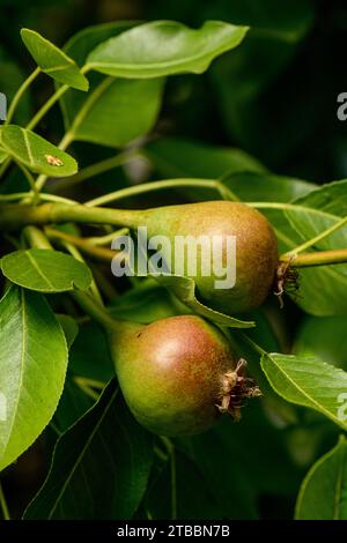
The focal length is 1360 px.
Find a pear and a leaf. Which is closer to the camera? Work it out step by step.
Pear: pixel (177, 373), depth ≈ 37.7 cm
Leaf: pixel (164, 49), depth ≈ 47.3 cm
Depths: 37.7 < 47.3
Closer to the camera: pear
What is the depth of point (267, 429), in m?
0.582
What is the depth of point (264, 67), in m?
0.627
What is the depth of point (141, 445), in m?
0.424
